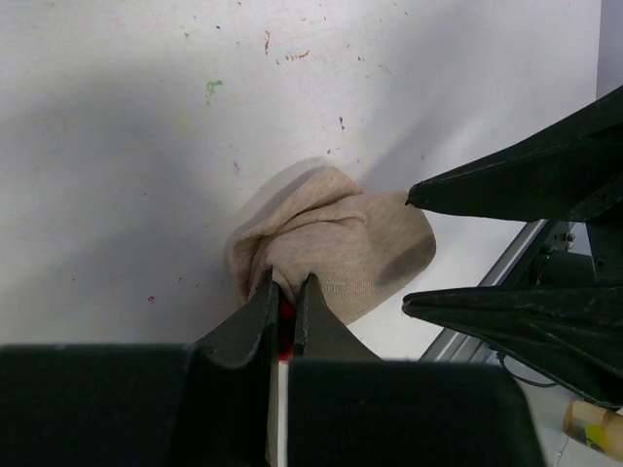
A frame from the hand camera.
How far from the camera would you say the spot at (169, 180) is? In centimetres, please. Format: JSON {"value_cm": 13.2}
Estimate how far the spot at (280, 70) lies from the spot at (72, 276) in the physical scene. In centimetres, please. Format: JSON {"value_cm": 10.9}
Can you estimate how far the spot at (169, 180) is from the spot at (581, 32)? In centimetres, please. Format: JSON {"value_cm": 47.7}
How far apart are the spot at (399, 201) and the spot at (437, 33) in real space, point to point? In centimetres, please. Format: JSON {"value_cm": 12.6}
How far is the spot at (581, 32) from me, looking through this camera? In centimetres, please. Format: JSON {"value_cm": 40.3}
How far does the camera sit from the spot at (280, 70)? In centimetres, please. Format: JSON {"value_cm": 15.6}
Report the depth value at the spot at (399, 201). In centimetres, please. Format: JSON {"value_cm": 16.9}
Quick one: depth of the spot at (72, 276)? In centimetres, please. Format: JSON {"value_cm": 11.7}
